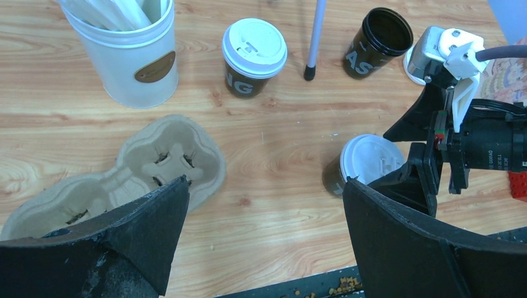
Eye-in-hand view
I'm curious how wide the small black cup at <390, 43> is.
[a] 7 cm
[b] 5 cm
-> [a]
What is the distance between the camera and the lid at <253, 43>?
[a] 8 cm
[b] 36 cm
[c] 16 cm
-> [b]
What is the distance between the camera and the small black cup at <390, 43>?
[a] 13 cm
[b] 24 cm
[c] 46 cm
-> [c]
What's the minimum gripper opening that fits around the lid at <253, 43>?
[a] 9 cm
[b] 2 cm
[c] 4 cm
-> [a]
